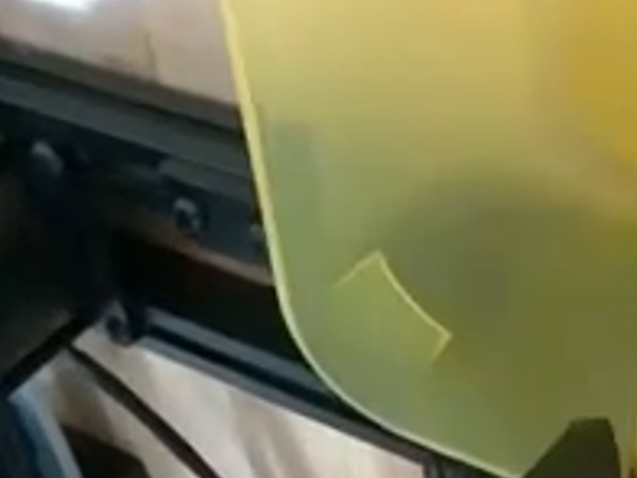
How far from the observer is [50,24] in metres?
0.269

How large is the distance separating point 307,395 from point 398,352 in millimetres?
84

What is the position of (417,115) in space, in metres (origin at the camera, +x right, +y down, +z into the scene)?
(0.017, -0.020, 0.172)

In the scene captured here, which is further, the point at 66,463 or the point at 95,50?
the point at 66,463

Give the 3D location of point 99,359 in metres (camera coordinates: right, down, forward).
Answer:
(-0.068, 0.040, 0.369)

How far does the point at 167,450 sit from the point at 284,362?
0.486 ft

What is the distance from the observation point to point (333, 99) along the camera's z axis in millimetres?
153

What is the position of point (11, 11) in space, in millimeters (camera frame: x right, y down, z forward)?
(-70, -54, 275)

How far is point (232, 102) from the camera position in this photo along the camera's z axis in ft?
0.811

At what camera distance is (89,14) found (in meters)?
0.258

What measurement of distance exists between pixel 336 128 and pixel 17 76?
0.128 meters

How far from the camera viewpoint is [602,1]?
6.75 inches

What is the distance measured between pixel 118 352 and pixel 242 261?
0.400 ft

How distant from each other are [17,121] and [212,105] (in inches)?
1.79

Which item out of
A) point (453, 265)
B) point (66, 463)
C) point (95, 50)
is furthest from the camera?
point (66, 463)

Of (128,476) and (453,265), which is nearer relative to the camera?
(453,265)

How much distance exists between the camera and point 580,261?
18.4 centimetres

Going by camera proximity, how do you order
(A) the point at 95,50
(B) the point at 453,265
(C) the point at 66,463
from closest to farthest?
(B) the point at 453,265 < (A) the point at 95,50 < (C) the point at 66,463

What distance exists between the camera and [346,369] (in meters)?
0.165

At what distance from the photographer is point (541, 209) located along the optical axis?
19.2cm

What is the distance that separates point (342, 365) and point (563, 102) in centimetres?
6.4

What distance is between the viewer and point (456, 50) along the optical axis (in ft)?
0.576
